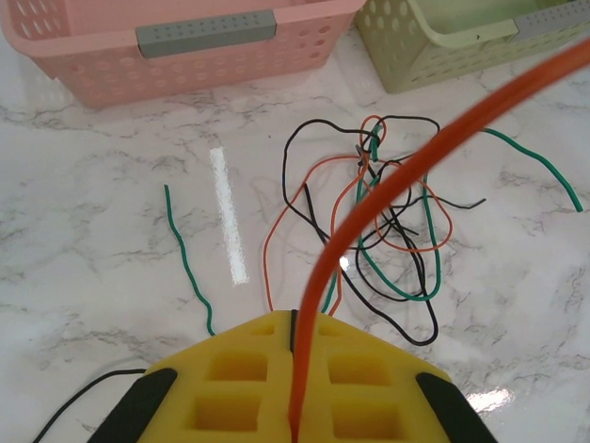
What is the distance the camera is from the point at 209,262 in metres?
0.263

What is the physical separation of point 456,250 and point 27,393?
316mm

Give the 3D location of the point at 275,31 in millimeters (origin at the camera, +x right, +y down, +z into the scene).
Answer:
(-12, -115, 220)

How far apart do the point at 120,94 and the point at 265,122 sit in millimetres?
106

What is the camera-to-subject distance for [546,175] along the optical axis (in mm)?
315

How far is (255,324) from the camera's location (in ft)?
0.270

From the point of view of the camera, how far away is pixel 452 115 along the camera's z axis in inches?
12.37

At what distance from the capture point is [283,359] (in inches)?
2.69

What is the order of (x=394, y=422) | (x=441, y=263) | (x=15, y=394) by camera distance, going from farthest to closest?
1. (x=441, y=263)
2. (x=15, y=394)
3. (x=394, y=422)

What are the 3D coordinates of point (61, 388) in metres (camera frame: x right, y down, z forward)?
(-0.151, 0.108, 0.234)

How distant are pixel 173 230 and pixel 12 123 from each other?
0.141 m

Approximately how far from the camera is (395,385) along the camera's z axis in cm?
6.2

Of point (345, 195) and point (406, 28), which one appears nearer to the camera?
point (406, 28)

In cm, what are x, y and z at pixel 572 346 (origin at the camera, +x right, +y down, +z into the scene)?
(21.9, 9.8, 28.8)

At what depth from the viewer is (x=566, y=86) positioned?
0.337 meters

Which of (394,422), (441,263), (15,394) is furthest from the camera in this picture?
(441,263)

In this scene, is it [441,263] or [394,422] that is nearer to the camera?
[394,422]

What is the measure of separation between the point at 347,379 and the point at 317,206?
21.3cm

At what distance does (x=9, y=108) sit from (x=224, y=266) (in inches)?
7.69

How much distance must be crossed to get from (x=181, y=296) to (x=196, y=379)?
204mm

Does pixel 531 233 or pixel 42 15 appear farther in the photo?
pixel 531 233

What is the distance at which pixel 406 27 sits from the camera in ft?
0.811

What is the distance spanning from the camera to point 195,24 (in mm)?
206
